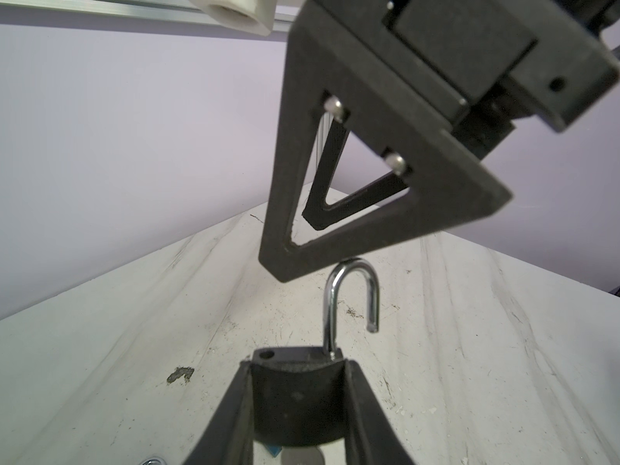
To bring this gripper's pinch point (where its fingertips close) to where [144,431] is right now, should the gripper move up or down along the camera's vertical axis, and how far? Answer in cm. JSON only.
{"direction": "down", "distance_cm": 15.1}

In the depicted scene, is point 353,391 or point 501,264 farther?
point 501,264

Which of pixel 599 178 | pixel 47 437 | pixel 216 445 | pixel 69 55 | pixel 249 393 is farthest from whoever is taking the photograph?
pixel 599 178

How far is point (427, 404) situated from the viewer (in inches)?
12.43

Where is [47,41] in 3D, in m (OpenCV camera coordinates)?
(-0.356, -0.242, 0.337)

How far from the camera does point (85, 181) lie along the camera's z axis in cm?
41.9

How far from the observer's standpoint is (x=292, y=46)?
66mm

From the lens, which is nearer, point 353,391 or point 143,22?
point 353,391

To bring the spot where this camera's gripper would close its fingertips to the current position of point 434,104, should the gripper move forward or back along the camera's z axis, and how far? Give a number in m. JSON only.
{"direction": "back", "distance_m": 0.034}

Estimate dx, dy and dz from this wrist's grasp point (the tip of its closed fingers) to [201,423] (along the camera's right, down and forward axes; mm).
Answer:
(-116, 148, 192)

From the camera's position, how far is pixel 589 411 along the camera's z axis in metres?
0.32

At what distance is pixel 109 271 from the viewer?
49.4 centimetres

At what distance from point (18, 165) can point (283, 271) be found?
19.24 inches

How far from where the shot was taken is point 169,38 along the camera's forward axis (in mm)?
440

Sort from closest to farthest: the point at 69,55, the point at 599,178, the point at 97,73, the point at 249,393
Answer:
1. the point at 249,393
2. the point at 69,55
3. the point at 97,73
4. the point at 599,178

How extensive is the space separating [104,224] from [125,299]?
0.14 metres

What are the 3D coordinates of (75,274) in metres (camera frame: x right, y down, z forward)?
(-0.423, 0.071, 0.455)

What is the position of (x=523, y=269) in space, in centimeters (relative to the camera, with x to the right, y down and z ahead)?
(41.7, 6.8, 52.9)

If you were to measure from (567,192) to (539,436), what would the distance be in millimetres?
434

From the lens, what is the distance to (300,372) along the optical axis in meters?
0.09

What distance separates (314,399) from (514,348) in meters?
0.42

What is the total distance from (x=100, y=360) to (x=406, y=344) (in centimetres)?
41.6

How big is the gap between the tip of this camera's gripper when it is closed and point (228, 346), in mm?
308

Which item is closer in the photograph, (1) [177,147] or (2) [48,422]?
(2) [48,422]

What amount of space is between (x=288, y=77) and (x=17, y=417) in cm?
44.8

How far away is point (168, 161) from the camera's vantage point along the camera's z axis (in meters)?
0.51

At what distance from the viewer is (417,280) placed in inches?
19.23
